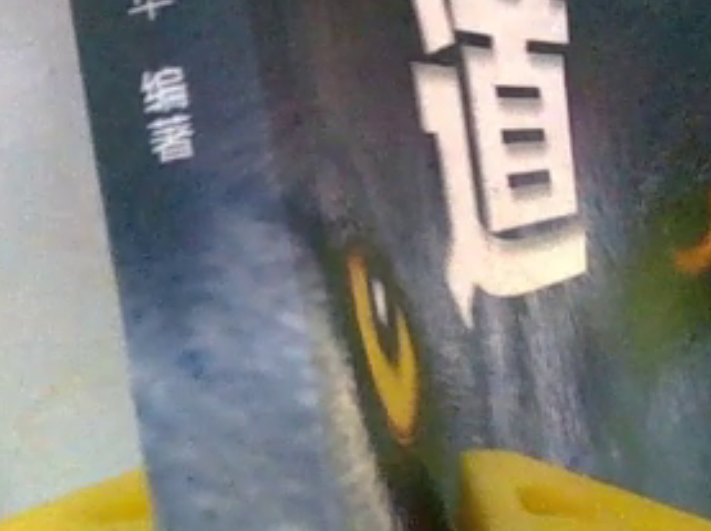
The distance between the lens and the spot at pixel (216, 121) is 6.5 cm.
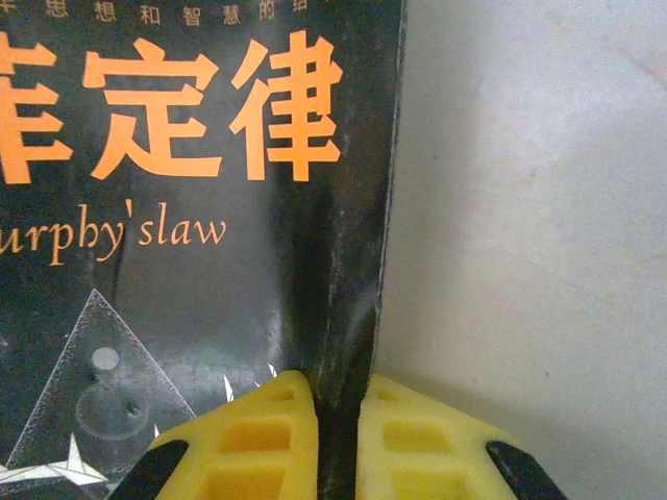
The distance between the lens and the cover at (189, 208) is 9.2 cm.
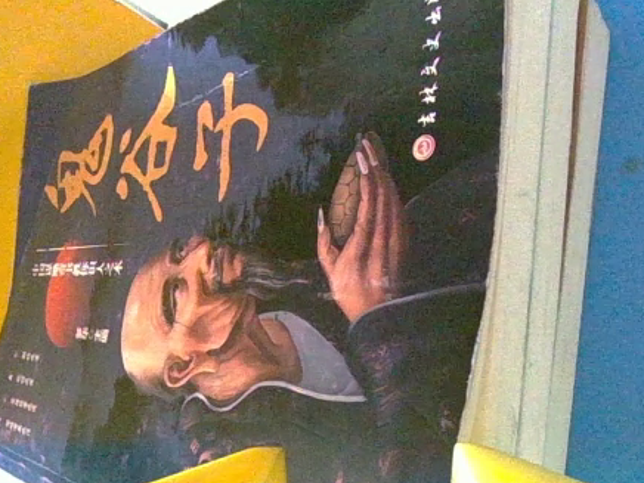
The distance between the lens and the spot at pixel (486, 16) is 10.0 cm.
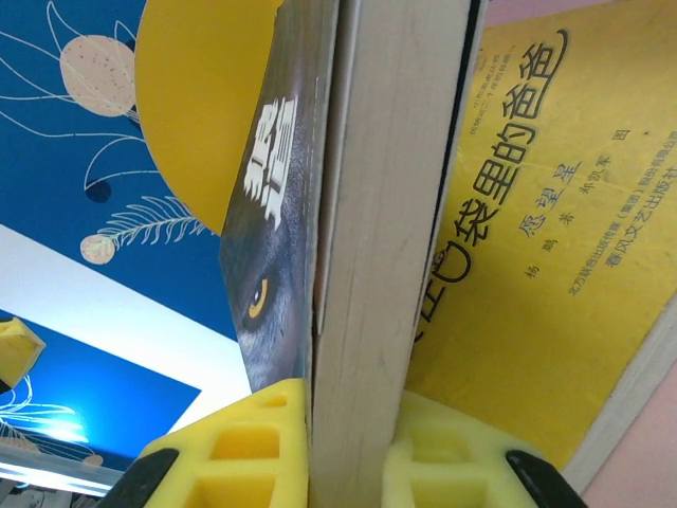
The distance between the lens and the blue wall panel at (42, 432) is 73.3 cm.
